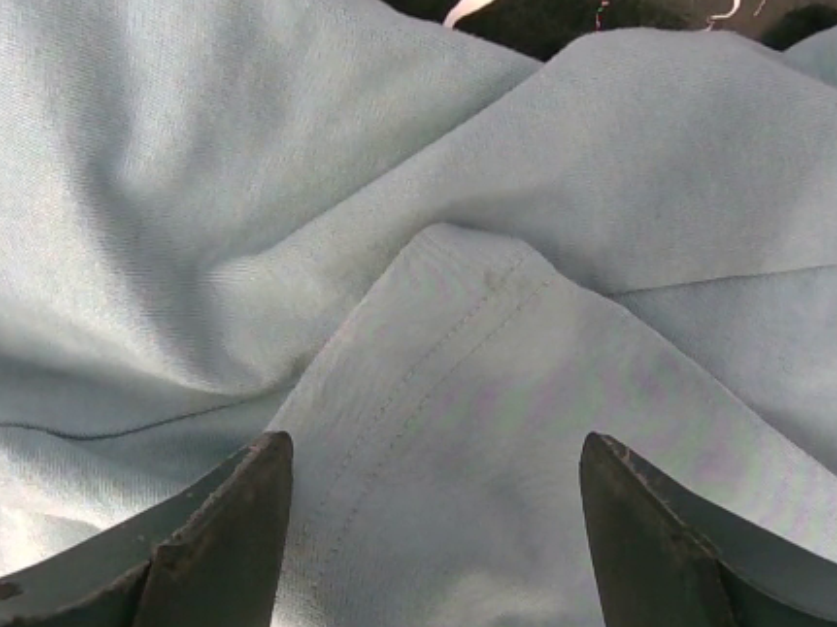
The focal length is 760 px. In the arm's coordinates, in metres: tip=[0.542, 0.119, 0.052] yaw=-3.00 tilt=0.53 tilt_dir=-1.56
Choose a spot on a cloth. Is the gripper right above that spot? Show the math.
Cloth: pixel (166, 200)
Spot straight below the gripper: (431, 429)
Error right in the picture ≈ -0.052 m
Error up in the picture ≈ 0.046 m
Picture right, in the arm's axes = (cos(yaw), sin(yaw)) = (cos(-3.00), sin(-3.00)) = (-0.990, -0.141)
Picture up, in the arm's axes = (-sin(yaw), cos(yaw)) = (0.141, -0.990)
Move = error right · picture right + error up · picture up = -0.052 · (-0.990, -0.141) + 0.046 · (0.141, -0.990) = (0.058, -0.038) m
Goal = tip + move = (0.542, 0.119) + (0.058, -0.038) = (0.600, 0.081) m
Distance to move = √(0.058² + (-0.038)²) = 0.069 m
Lined up (within 0.02 m)? 0.069 ≥ 0.02, so no
